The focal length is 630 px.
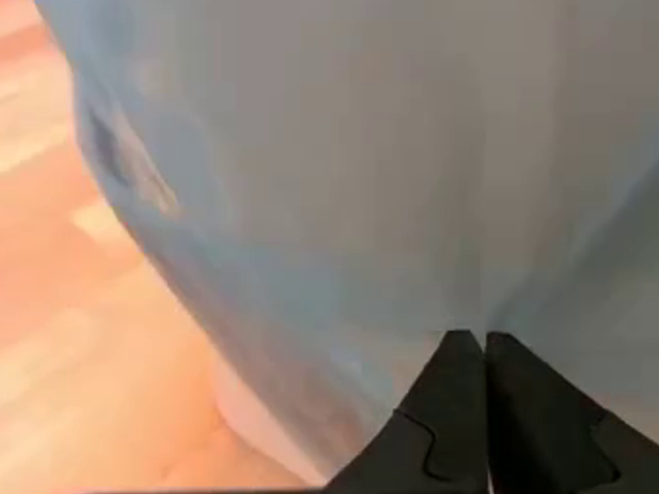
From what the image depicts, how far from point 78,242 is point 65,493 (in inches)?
4.75

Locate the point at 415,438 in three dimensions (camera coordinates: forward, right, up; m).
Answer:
(0.066, 0.009, -0.020)

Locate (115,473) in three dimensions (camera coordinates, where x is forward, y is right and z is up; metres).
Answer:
(0.270, -0.085, -0.092)

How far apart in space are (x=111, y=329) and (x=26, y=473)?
6.8cm

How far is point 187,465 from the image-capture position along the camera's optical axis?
0.903 feet

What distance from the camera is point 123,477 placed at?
0.886 feet

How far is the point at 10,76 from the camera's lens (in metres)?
0.39

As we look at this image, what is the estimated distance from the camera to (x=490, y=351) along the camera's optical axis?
0.299 feet

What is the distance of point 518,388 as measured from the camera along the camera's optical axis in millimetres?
77

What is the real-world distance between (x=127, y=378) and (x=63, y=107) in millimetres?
171

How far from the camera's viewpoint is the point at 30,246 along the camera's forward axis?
32.6cm

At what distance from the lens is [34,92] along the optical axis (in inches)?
15.04

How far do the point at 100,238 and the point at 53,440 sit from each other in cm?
10.1

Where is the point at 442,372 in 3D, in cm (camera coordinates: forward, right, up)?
(8.4, 1.5, -1.7)

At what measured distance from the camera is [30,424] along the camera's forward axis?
0.28 m

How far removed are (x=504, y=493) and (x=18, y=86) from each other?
38.1 centimetres

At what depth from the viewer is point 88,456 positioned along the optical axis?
27.3cm
